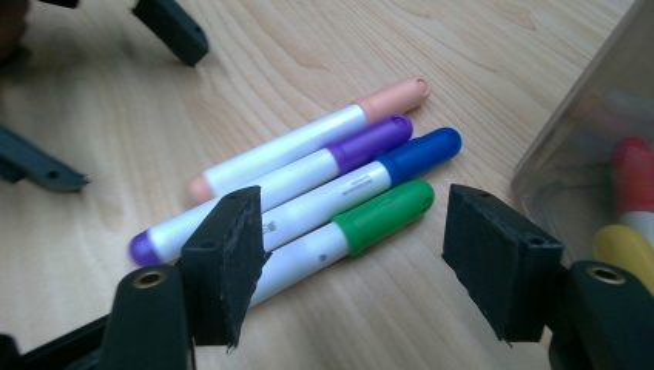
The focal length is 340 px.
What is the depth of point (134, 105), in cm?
17.8
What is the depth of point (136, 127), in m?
0.170
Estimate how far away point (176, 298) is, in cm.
5.9
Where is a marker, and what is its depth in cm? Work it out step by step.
Position in the image: (395, 99)
Edges: (189, 194), (428, 85)
Apparent span = √((428 - 189)² + (194 - 85)²) = 263 px
True span ≈ 13.1 cm
Distance from the camera = focal length · true span / apparent span = 340 · 13.1 / 263 = 16.9 cm
